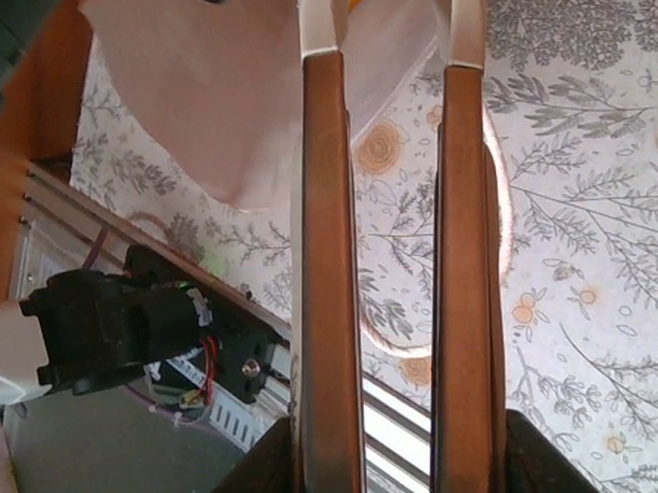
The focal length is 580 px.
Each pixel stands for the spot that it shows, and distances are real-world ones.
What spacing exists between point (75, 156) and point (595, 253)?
1.824ft

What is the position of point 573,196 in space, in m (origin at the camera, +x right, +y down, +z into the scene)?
(0.146, -0.030, 0.330)

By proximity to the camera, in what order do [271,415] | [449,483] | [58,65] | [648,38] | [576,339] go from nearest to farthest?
[449,483] → [648,38] → [576,339] → [271,415] → [58,65]

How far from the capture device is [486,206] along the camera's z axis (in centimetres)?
9.0

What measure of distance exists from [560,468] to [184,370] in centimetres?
51.1

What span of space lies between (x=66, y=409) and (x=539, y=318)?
576mm

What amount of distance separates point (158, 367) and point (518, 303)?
1.211ft

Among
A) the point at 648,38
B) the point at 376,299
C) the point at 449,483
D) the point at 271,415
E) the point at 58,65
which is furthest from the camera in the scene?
the point at 58,65

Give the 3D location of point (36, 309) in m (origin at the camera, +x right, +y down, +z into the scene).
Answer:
(-0.201, 0.044, 0.415)

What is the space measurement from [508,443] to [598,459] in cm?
30.5

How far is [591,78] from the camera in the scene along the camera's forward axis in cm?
31.9

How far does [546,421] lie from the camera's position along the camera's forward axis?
34.8 cm

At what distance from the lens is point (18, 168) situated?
0.707m

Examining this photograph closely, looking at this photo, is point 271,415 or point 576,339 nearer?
point 576,339

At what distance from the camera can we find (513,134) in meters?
0.350

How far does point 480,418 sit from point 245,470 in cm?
3.2

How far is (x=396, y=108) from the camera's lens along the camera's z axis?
0.401 meters

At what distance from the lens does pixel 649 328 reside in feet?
1.010

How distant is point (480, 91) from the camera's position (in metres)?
0.098

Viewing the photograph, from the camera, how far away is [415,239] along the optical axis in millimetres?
398

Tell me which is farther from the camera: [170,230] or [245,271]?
[170,230]

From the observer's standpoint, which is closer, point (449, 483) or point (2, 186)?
point (449, 483)

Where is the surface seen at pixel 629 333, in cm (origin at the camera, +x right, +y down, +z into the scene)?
(17.3, 5.0, 31.5)
